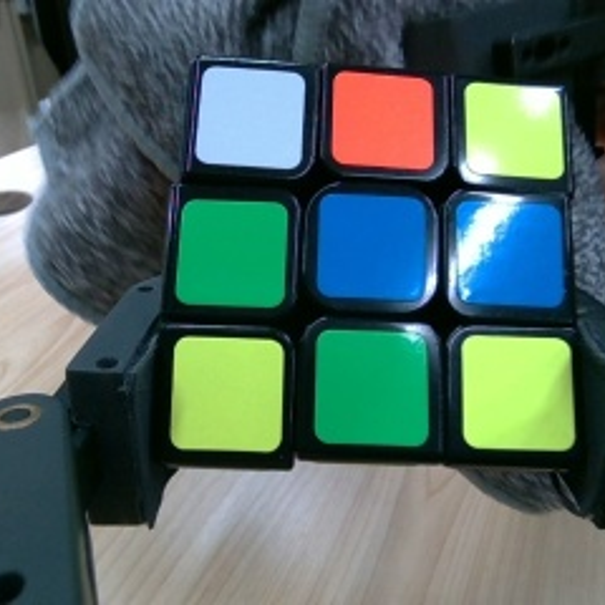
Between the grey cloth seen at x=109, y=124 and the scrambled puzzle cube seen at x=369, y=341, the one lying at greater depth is the grey cloth.
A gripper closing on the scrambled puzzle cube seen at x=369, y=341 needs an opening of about 6.2 centimetres.
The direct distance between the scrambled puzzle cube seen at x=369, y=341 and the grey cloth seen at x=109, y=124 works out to 10.8 centimetres.
